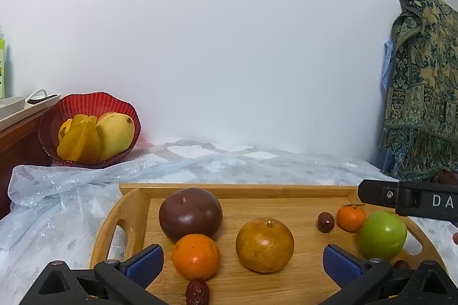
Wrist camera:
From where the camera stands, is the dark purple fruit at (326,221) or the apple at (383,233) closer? apple
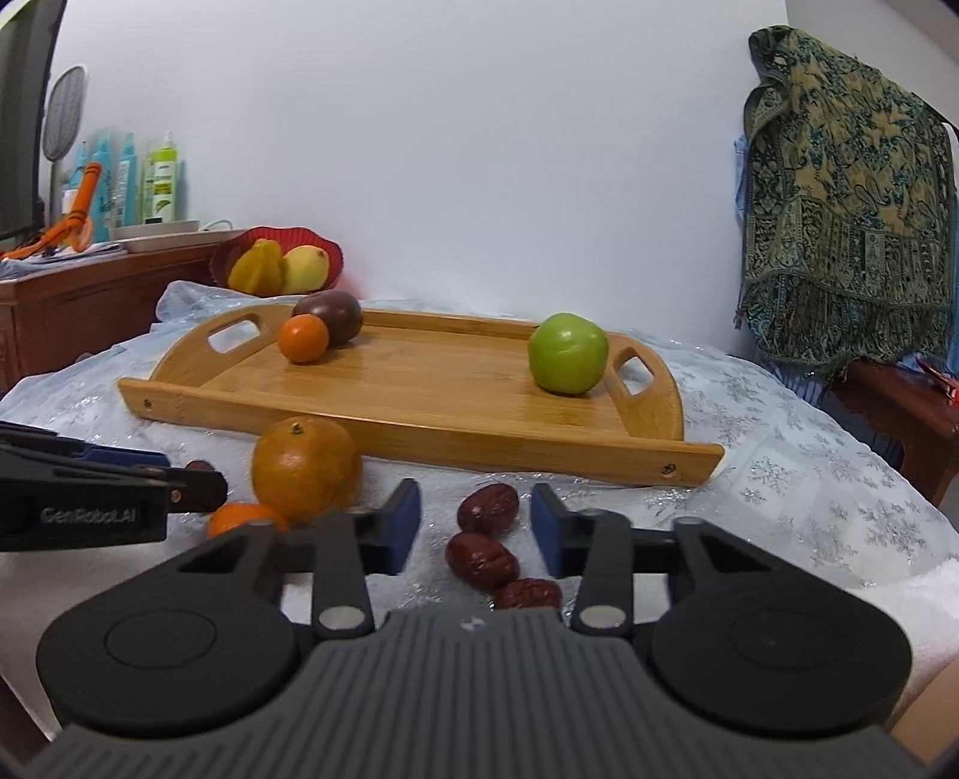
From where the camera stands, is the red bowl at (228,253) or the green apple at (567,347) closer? green apple
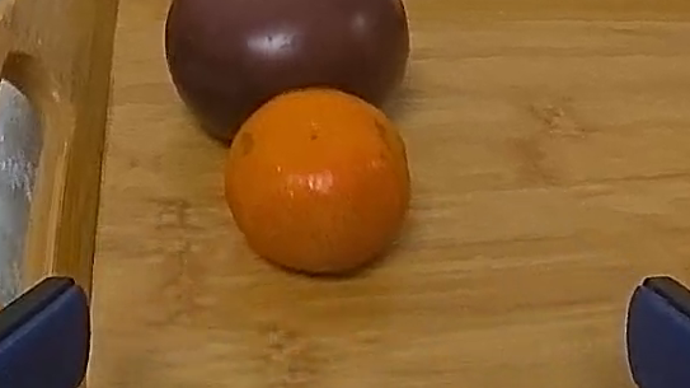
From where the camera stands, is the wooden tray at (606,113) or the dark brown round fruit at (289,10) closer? dark brown round fruit
